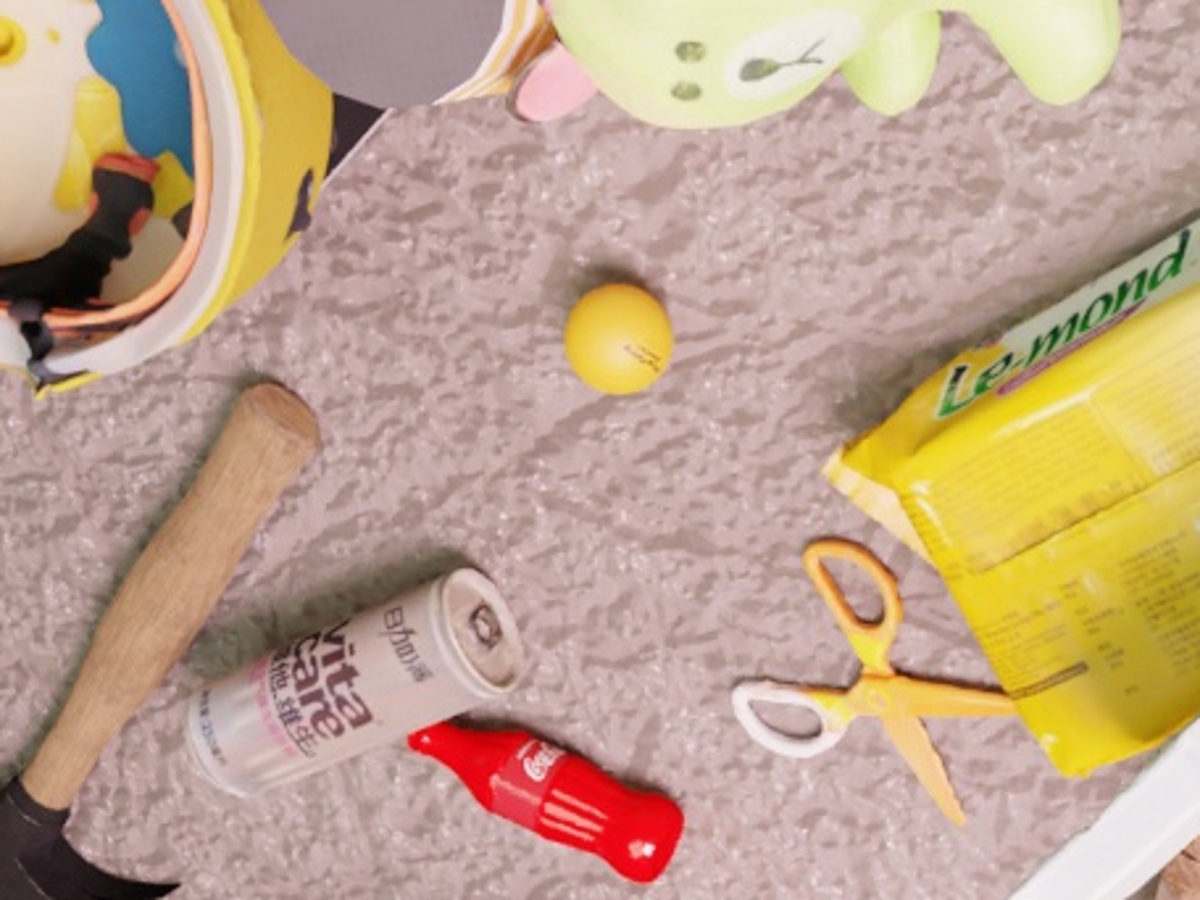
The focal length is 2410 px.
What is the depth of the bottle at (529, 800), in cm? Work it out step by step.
Edge pixels: (415, 732), (673, 857)
True span across the line of sight ≈ 11.7 cm
Apparent span = √((673 − 415)² + (857 − 732)²) = 287 px
Depth = focal length × true span ÷ apparent span = 2410 × 11.7 ÷ 287 = 98.2 cm
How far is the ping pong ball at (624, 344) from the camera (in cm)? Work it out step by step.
Edge pixels: (617, 281), (617, 396)
True span across the line of sight ≈ 4.2 cm
Apparent span = 396 − 281 = 115 px
Depth = focal length × true span ÷ apparent span = 2410 × 4.2 ÷ 115 = 88.0 cm
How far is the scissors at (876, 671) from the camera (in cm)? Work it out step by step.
Edge pixels: (731, 697), (965, 812)
True span across the line of sight ≈ 10.1 cm
Apparent span = √((965 − 731)² + (812 − 697)²) = 261 px
Depth = focal length × true span ÷ apparent span = 2410 × 10.1 ÷ 261 = 93.3 cm
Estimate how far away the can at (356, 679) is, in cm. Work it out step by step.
Edge pixels: (192, 762), (512, 617)
True span across the line of sight ≈ 14.3 cm
Apparent span = √((512 − 192)² + (762 − 617)²) = 351 px
Depth = focal length × true span ÷ apparent span = 2410 × 14.3 ÷ 351 = 98.2 cm
